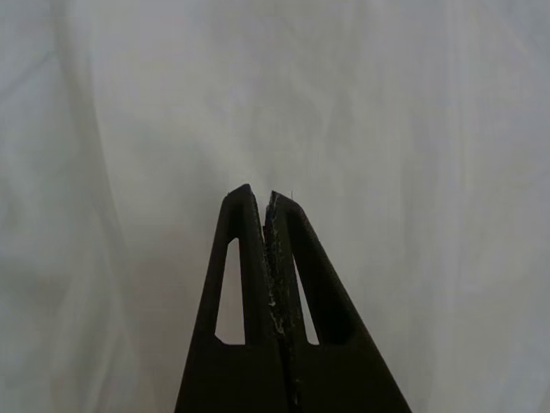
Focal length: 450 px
farther from camera (point (82, 351) vs point (377, 2)): point (377, 2)
dist point (76, 280) to point (131, 353): 3.9 cm
measured distance point (7, 289) to point (82, 351): 3.9 cm
point (76, 280) camera distance: 18.3 cm
line length point (106, 289) to point (98, 373): 3.4 cm
